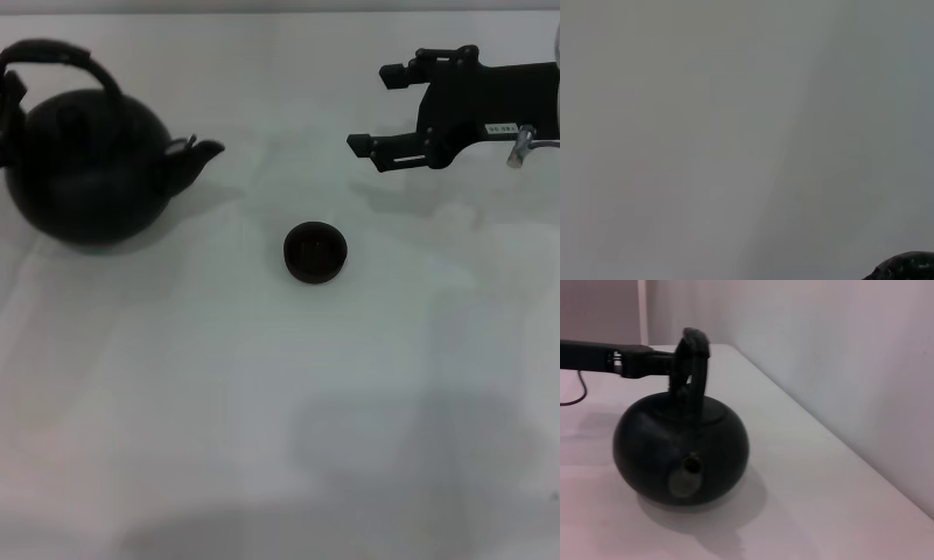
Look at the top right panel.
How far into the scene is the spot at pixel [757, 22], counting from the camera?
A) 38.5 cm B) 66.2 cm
A) 38.5 cm

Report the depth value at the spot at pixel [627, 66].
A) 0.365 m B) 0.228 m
A) 0.365 m

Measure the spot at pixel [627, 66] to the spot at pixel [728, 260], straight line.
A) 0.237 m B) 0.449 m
A) 0.237 m

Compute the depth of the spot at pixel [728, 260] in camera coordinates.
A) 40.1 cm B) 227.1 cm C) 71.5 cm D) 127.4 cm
A) 40.1 cm

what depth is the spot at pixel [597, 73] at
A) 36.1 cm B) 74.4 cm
A) 36.1 cm

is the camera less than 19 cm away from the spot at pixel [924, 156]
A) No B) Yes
A) No

